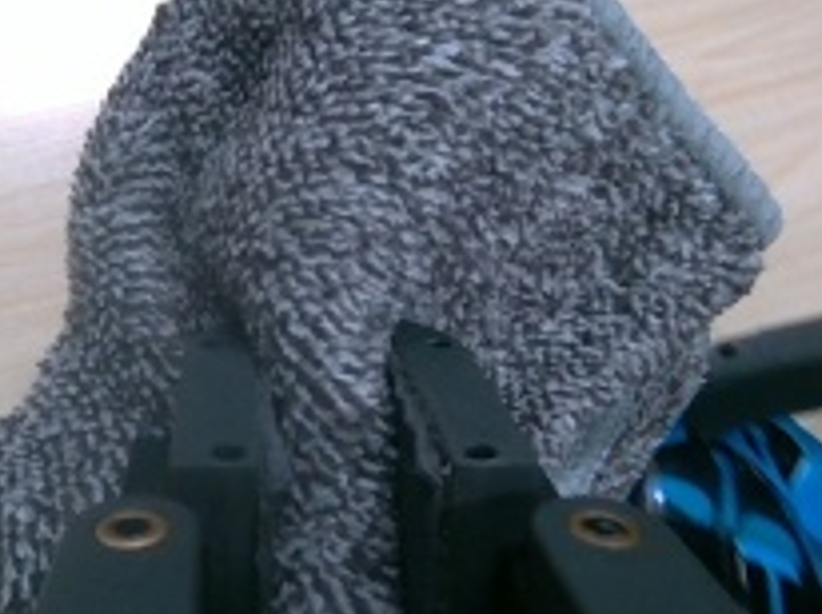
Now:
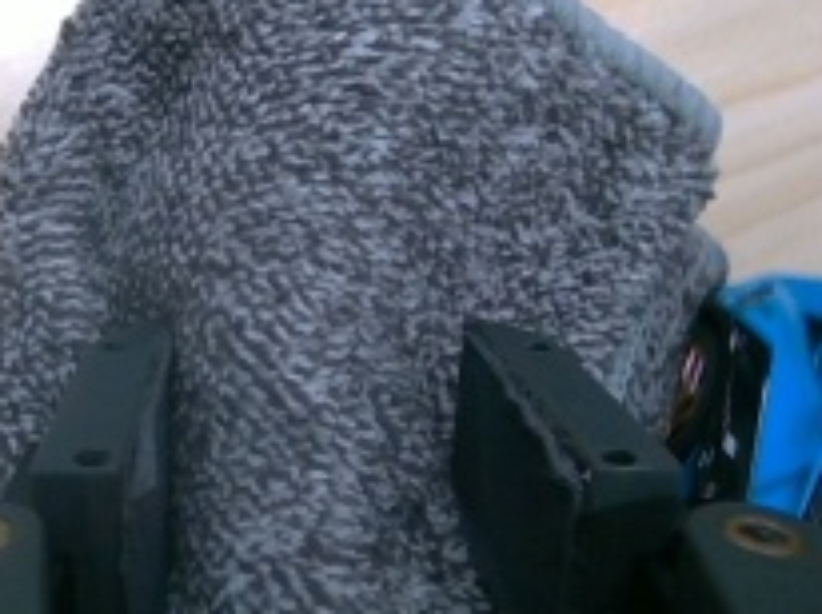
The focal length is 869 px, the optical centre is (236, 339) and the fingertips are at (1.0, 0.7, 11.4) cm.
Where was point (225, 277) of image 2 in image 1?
[271, 269]
